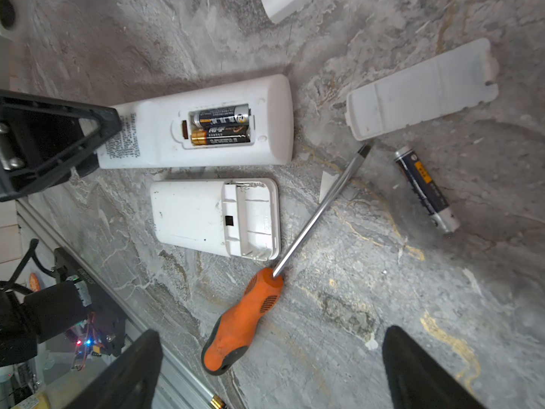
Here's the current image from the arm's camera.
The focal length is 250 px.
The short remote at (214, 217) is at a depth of 0.184m.
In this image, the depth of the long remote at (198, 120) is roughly 0.164m.
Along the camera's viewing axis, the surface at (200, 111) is 0.163m out.
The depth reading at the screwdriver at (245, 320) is 0.180m.
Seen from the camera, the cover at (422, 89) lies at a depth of 0.117m.
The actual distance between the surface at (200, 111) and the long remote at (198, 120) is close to 0.006m.
